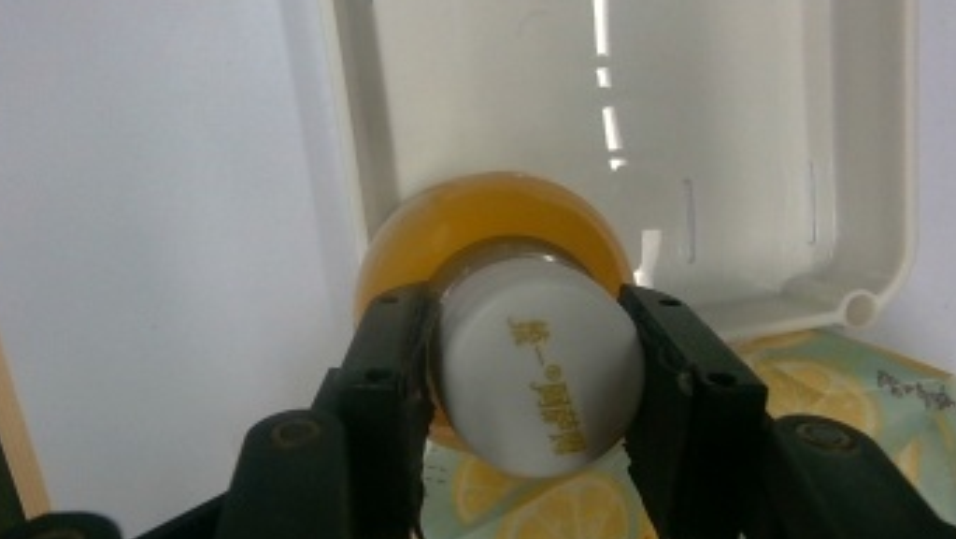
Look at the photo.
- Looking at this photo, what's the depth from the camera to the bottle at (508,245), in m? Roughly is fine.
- 0.13 metres.
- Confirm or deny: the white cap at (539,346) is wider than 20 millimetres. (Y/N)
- Y.
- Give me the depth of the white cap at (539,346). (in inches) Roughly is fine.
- 4 inches.
